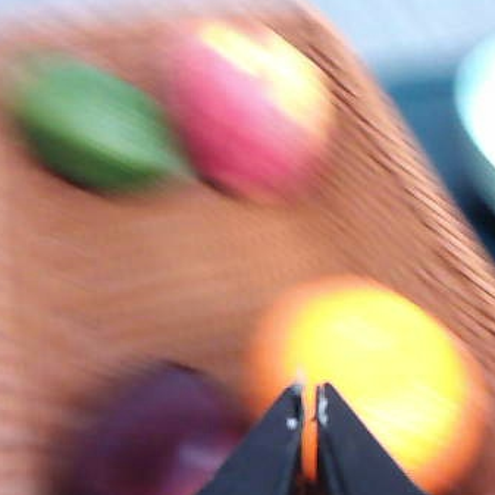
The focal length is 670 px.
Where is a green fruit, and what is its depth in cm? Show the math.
Position in the image: (96, 128)
Edge pixels: (6, 81), (176, 174)
Size in the image = sqrt((176 - 6)^2 + (174 - 81)^2) = 194 px
Actual size ≈ 9.6 cm
Distance = focal length * actual size / size in the image = 670 * 9.6 / 194 = 33.2 cm
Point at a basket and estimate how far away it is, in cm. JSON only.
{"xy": [72, 285], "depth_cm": 29.3}
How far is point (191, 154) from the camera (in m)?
0.339
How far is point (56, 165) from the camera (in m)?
0.331
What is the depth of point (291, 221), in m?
0.351
